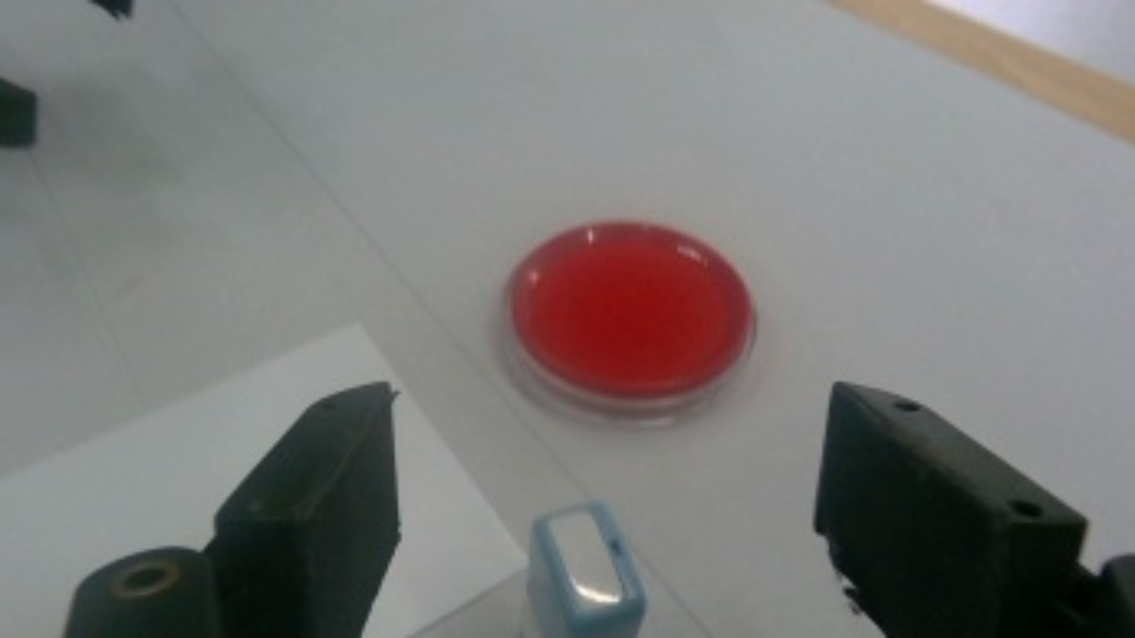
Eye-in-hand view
- Could you tell me the width of the round red dish at (630, 307)?
- ~0.074 m
